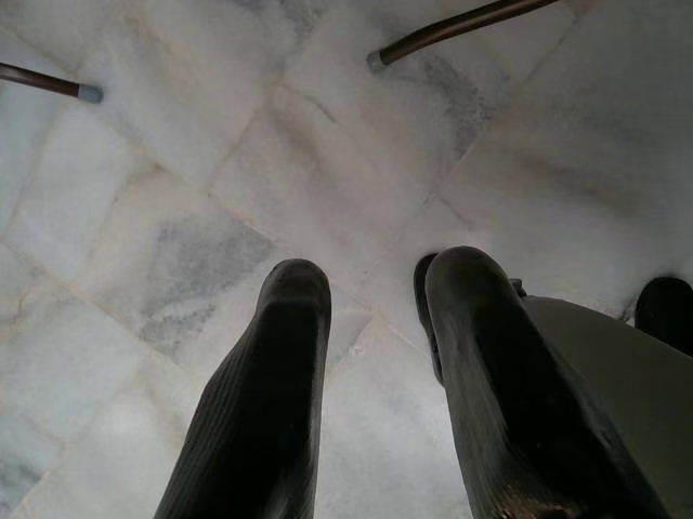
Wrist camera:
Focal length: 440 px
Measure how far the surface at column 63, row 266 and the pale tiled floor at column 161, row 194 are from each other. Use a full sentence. The distance of the surface at column 63, row 266 from the pale tiled floor at column 161, row 194 is about 20.2 centimetres.
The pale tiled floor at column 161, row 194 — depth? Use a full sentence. The pale tiled floor at column 161, row 194 appears at a camera distance of 66.3 centimetres.
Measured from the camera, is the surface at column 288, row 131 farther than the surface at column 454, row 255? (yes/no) Yes
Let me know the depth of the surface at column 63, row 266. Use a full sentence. The range from the camera to the surface at column 63, row 266 is 68.8 centimetres.
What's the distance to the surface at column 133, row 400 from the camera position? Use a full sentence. In camera coordinates, the surface at column 133, row 400 has a depth of 68.7 centimetres.
